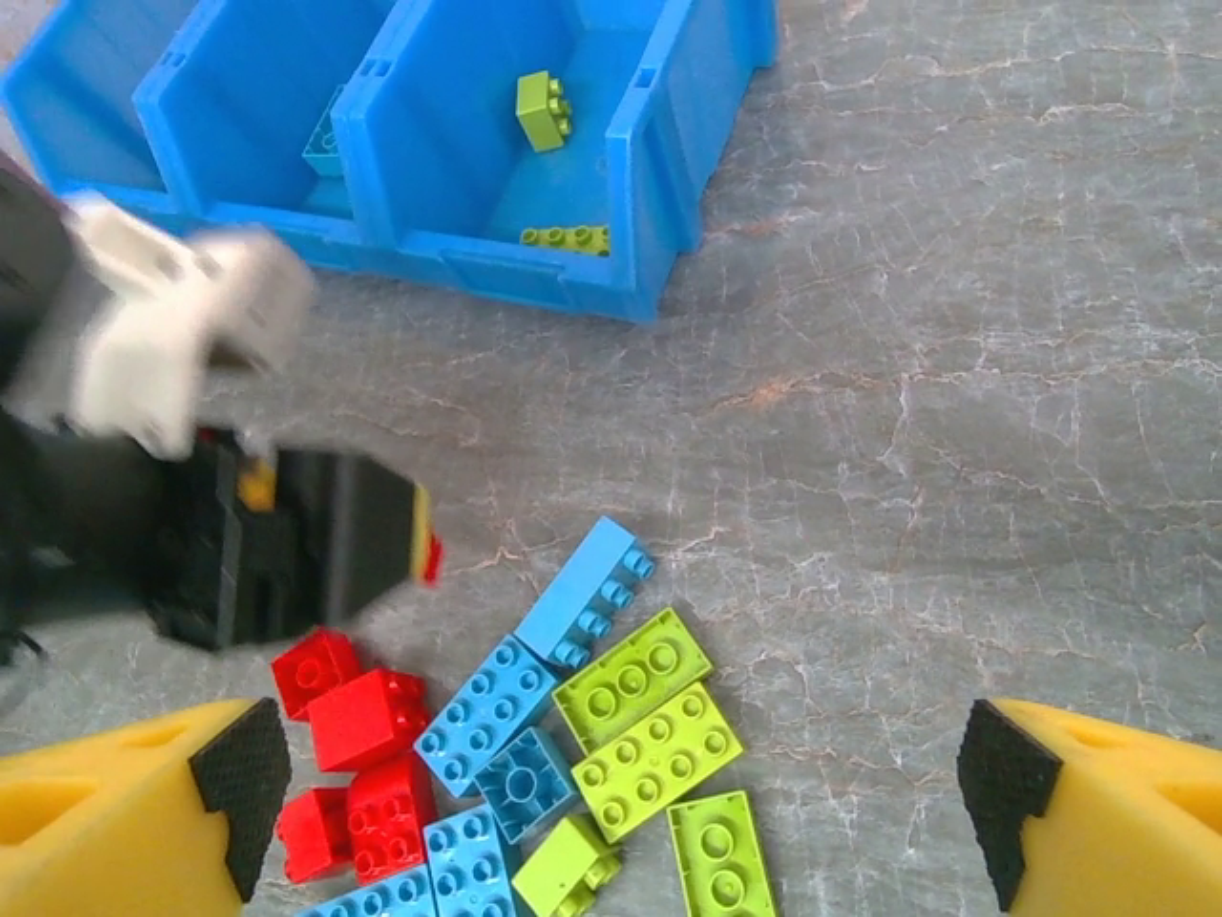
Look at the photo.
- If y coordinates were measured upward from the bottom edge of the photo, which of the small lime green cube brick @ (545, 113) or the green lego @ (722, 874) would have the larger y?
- The small lime green cube brick.
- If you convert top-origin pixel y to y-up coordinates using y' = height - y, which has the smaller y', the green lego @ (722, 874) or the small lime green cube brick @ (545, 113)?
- The green lego.
